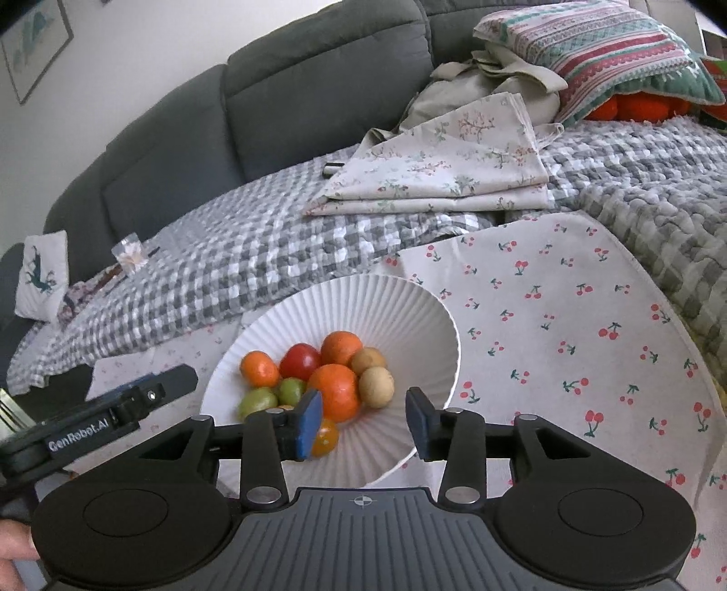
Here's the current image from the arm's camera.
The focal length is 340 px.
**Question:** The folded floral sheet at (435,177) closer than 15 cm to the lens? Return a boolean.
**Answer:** False

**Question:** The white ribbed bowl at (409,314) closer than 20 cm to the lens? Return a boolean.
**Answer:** False

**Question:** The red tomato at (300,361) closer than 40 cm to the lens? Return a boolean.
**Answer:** True

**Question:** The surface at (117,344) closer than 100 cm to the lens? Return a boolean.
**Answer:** True

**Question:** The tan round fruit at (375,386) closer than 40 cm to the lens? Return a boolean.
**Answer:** True

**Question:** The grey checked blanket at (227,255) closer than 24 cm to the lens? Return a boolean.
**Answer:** False

